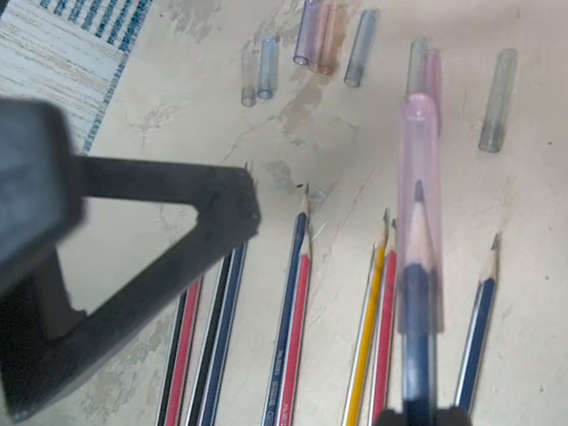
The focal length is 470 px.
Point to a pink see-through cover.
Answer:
(418,167)

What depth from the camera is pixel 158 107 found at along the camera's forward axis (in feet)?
1.587

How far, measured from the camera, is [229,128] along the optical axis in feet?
1.257

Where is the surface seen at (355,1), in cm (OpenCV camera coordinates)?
(4.8, -13.4, 31.3)

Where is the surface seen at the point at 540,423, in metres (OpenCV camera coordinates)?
(0.095, 0.074, 0.163)

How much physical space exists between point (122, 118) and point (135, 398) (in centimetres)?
27.0

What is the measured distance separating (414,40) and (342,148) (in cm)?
7.3

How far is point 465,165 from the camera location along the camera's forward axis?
215 millimetres

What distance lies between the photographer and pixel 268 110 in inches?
13.86

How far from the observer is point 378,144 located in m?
0.262

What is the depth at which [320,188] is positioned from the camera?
0.288 meters

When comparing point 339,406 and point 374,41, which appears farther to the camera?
point 374,41

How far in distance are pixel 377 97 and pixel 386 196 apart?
0.200 ft

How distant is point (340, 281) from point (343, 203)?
0.134 ft

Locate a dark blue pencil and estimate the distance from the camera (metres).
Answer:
(418, 312), 0.098 metres

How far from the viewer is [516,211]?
0.189 metres

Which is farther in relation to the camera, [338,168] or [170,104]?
[170,104]

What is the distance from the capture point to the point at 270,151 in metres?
0.337

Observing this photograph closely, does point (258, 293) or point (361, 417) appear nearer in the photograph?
point (361, 417)
